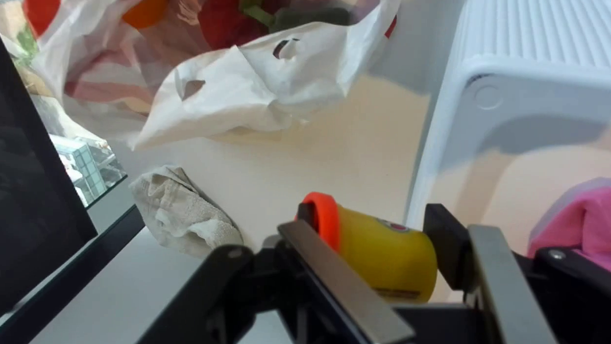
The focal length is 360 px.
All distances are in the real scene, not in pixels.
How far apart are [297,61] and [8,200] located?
1241mm

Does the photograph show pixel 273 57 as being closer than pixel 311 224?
No

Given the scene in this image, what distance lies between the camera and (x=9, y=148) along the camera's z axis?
3.458 feet

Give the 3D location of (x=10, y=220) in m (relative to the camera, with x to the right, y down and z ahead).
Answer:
(-0.921, 0.151, 1.124)

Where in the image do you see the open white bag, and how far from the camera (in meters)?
(264,88), 0.258 meters

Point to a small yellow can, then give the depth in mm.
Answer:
(389,260), 139 mm

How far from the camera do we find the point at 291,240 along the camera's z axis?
0.386 feet

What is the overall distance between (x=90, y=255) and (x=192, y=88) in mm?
1429

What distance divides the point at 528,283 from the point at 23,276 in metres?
1.55

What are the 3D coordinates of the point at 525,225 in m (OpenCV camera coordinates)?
(0.147, 0.036, 0.240)

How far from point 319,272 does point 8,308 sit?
1.56 meters

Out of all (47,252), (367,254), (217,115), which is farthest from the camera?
(47,252)

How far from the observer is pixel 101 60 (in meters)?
0.29

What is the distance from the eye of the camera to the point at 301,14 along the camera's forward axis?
35.7 cm

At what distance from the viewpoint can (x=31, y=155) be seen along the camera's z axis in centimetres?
111.8

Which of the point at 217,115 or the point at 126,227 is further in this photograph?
the point at 126,227

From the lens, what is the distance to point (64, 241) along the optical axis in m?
1.33

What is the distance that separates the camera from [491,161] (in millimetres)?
218

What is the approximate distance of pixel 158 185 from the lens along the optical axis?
641mm

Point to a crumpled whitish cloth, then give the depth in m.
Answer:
[182, 216], 0.648 m
